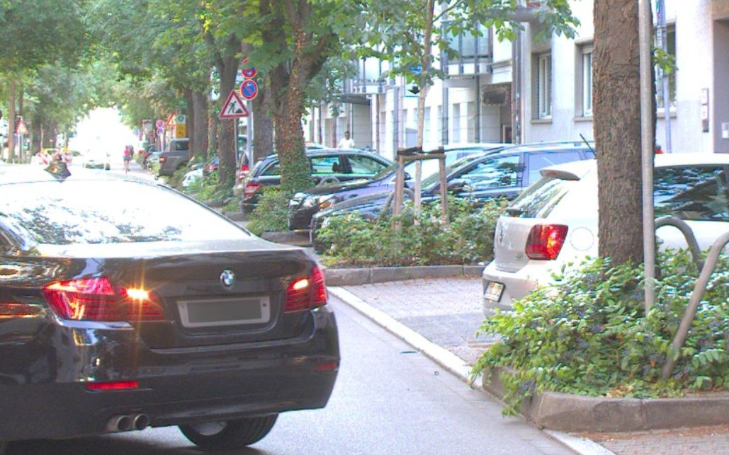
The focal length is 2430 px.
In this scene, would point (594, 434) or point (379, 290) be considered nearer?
point (594, 434)

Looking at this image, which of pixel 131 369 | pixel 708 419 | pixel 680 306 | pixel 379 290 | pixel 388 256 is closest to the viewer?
pixel 131 369

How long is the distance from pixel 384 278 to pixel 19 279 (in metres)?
15.7

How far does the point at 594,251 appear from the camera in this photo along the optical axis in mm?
16422

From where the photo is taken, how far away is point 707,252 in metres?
16.5

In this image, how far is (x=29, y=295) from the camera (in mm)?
10898

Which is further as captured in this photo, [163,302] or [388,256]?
[388,256]

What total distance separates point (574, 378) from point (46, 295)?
12.7ft

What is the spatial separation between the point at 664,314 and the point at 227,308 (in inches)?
151

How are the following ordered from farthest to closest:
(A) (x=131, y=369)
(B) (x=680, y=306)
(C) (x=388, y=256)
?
(C) (x=388, y=256), (B) (x=680, y=306), (A) (x=131, y=369)

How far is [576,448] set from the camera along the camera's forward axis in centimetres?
1279

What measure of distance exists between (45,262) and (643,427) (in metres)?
3.69

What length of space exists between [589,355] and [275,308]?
11.7ft

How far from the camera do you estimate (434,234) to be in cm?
2741

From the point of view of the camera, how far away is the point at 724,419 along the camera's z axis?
1305 centimetres

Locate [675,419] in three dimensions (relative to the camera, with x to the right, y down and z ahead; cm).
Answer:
(167, 102, 1302)

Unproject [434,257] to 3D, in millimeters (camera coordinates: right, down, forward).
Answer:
(808, 339, 27981)

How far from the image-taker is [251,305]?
11.1m

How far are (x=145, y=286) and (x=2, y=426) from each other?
3.13ft

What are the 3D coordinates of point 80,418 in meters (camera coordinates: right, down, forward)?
(-1.26, 0.84, 10.80)

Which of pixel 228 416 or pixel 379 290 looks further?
pixel 379 290

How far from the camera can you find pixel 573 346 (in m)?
14.0

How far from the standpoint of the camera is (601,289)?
14324 millimetres
